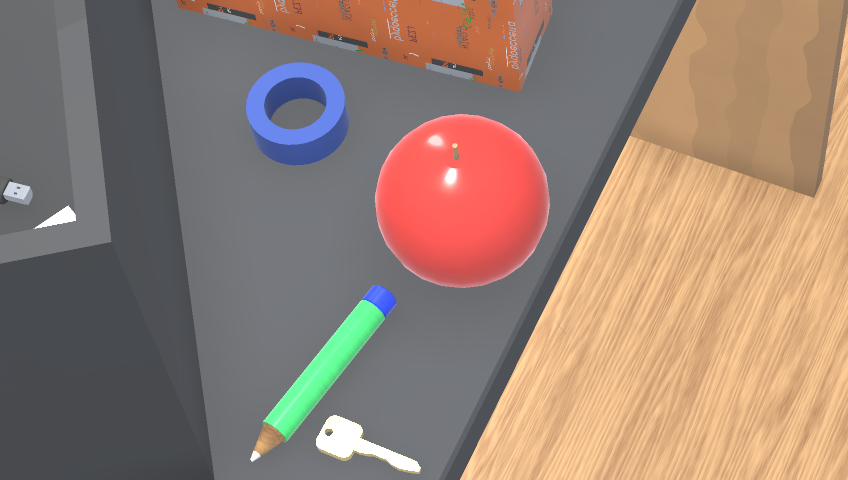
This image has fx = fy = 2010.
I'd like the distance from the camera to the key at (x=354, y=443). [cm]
93.6 cm

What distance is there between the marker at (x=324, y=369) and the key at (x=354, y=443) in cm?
3.8 cm

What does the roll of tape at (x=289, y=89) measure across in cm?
4.9 cm

